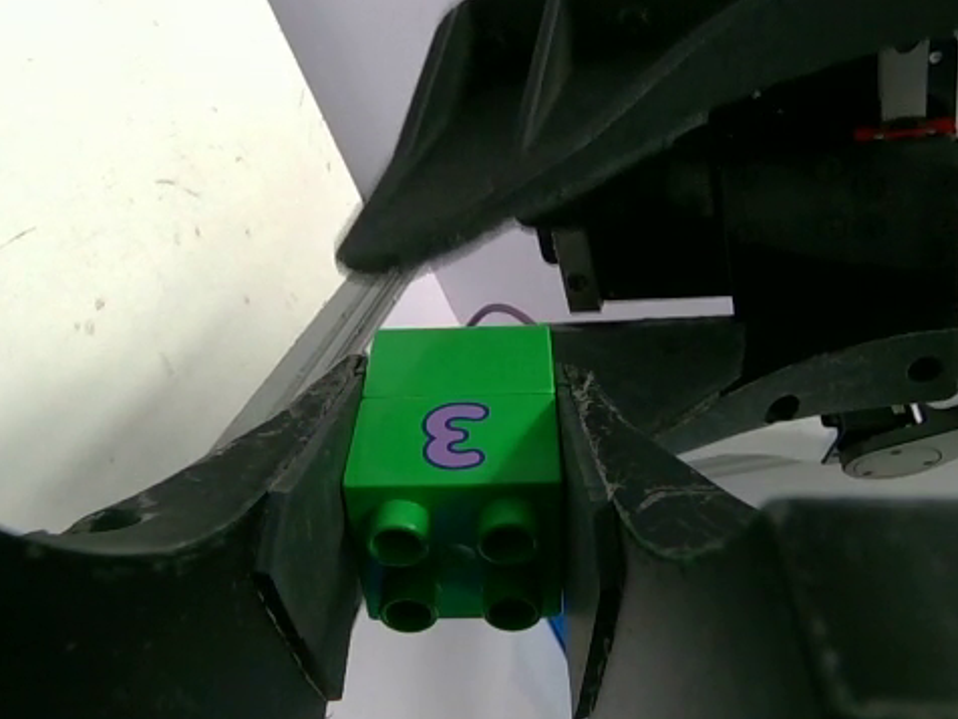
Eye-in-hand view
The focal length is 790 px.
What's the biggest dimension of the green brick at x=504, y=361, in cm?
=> 3.1
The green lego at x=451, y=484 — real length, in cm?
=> 4.7
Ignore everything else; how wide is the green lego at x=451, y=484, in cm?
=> 3.1
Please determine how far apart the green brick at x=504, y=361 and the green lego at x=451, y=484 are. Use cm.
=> 2.9
